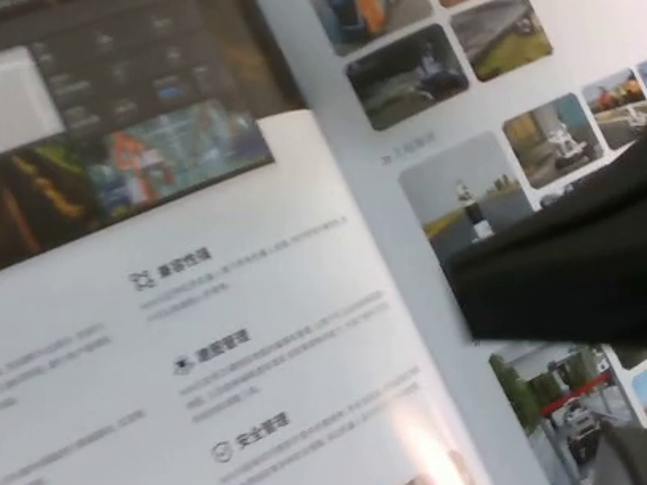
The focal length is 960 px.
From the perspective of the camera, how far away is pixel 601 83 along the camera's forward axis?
1.324ft

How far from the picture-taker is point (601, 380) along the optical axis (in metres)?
0.360

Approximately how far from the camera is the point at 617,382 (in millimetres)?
363

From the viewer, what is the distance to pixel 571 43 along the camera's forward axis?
1.324 feet

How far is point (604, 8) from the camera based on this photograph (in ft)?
1.366

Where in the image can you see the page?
(108, 387)

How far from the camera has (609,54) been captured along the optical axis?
1.348ft

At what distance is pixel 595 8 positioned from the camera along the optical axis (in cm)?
41.4
